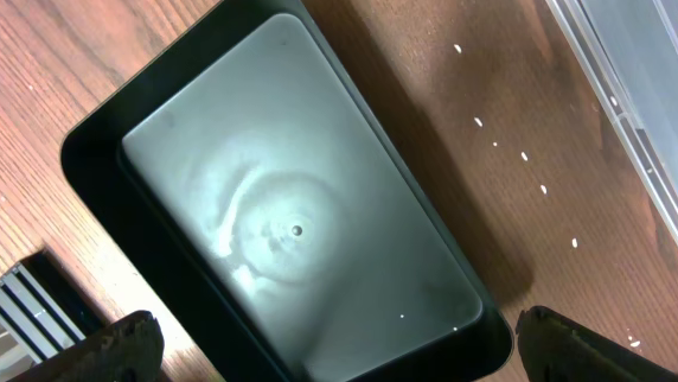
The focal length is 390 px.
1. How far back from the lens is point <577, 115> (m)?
Its depth is about 0.235 m.
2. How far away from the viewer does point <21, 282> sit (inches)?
Around 11.9 in.
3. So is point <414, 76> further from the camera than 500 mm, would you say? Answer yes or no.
no
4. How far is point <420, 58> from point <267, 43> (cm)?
Somewhere around 9.7 cm.
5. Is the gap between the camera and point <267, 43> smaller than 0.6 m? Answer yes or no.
yes
